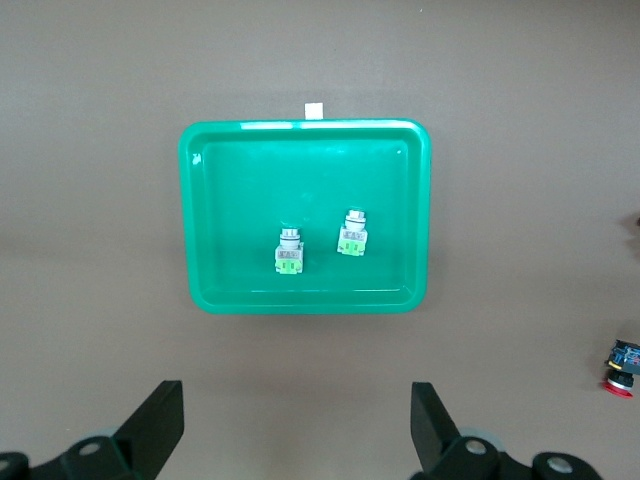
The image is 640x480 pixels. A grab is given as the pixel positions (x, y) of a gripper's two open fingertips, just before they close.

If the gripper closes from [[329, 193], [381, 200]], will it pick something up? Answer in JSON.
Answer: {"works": false, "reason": "misses"}

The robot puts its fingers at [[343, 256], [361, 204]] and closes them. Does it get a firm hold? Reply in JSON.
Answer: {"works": true}

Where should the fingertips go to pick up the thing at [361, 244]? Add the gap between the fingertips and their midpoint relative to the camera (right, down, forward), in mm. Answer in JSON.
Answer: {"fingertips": [[333, 227], [372, 233]], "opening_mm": 56, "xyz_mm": [42, -19, 547]}

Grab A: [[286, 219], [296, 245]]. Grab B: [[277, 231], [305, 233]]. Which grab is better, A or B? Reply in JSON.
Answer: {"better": "B", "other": "finger_hits_object"}

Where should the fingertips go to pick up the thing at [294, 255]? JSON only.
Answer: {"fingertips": [[271, 247], [310, 250]]}

